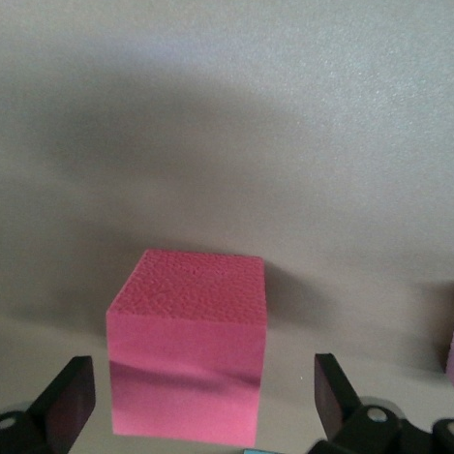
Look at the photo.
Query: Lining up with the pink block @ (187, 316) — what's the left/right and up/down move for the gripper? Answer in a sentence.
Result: Translate 0 cm left and 3 cm up.
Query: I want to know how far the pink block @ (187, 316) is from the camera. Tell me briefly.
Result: Roughly 13 cm from the viewpoint.
